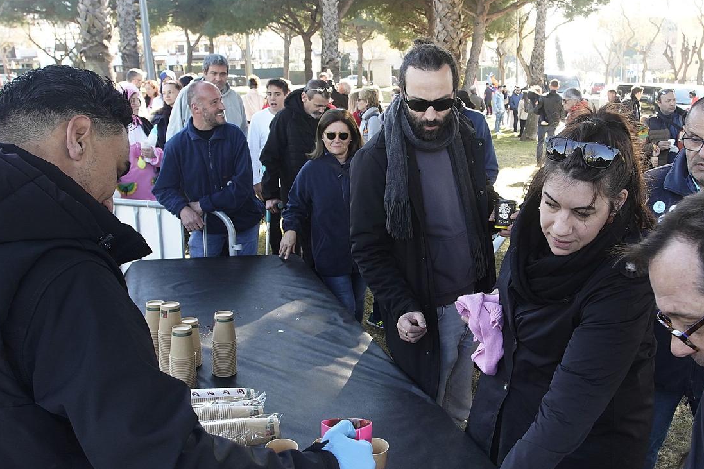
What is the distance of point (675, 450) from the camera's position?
3.83 m

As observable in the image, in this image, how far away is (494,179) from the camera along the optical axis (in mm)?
3804

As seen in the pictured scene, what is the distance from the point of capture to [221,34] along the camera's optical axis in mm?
28782

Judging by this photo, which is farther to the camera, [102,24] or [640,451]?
[102,24]

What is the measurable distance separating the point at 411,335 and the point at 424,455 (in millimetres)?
850

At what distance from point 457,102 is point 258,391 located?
1.60 meters

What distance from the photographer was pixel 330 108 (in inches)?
217

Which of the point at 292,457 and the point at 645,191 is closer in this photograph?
the point at 292,457

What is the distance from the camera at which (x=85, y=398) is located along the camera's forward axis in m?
1.13

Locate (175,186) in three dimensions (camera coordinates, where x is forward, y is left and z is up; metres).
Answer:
(5.02, 1.21, 0.33)

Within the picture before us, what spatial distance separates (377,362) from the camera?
282cm

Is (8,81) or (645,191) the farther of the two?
(645,191)

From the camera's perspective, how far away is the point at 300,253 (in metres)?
4.91

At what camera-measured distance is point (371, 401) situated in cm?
244

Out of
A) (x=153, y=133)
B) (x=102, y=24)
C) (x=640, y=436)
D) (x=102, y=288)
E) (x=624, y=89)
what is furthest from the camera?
(x=624, y=89)

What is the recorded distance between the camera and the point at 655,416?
9.85 ft

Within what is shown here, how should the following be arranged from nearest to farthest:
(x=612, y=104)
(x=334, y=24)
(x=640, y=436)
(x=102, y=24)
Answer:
1. (x=640, y=436)
2. (x=612, y=104)
3. (x=102, y=24)
4. (x=334, y=24)

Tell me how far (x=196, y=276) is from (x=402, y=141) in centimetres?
168

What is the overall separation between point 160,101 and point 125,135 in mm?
8467

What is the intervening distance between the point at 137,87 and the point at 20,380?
8884mm

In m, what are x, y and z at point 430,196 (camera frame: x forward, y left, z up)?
(3.10, -0.36, 0.17)

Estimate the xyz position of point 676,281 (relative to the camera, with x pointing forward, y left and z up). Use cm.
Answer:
(125, -61, -9)

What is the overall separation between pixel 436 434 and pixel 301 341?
1052 mm
